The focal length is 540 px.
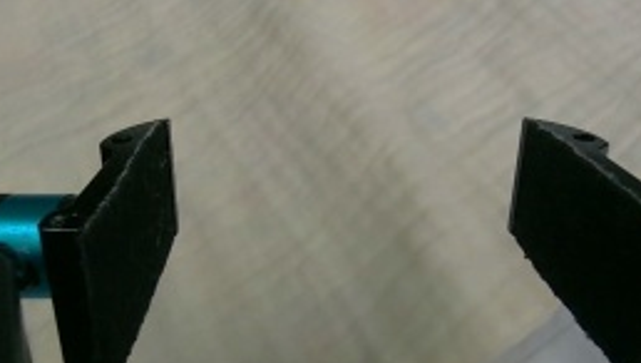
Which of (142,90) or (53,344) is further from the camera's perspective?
(142,90)

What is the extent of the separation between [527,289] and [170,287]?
4.01 inches

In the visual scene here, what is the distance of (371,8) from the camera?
22.1cm

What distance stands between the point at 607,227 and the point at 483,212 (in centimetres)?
8.7

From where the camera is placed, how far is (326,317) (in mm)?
154

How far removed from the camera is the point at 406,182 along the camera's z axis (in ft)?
0.576

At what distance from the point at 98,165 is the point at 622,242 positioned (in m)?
0.163

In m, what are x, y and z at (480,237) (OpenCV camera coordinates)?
(0.047, 0.016, 0.164)

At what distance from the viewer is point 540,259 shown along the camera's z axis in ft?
0.328

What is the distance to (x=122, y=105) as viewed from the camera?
0.201 m

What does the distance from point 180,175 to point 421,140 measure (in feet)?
0.271

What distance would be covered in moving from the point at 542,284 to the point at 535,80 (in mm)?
77

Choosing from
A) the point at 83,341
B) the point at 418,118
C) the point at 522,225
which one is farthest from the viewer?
the point at 418,118

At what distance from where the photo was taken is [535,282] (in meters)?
0.156

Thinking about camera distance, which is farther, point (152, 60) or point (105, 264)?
point (152, 60)

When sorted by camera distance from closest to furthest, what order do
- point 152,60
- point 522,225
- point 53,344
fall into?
point 522,225
point 53,344
point 152,60

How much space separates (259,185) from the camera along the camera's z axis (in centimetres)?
17.8

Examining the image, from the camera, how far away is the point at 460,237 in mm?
164

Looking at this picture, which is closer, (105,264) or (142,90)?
(105,264)

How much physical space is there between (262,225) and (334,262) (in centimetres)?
2.6

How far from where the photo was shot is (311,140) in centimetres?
18.7

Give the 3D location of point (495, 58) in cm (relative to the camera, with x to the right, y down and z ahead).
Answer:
(6.5, -4.6, 20.2)

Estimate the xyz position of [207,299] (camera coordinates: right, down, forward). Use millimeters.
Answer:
(-33, 34, 159)
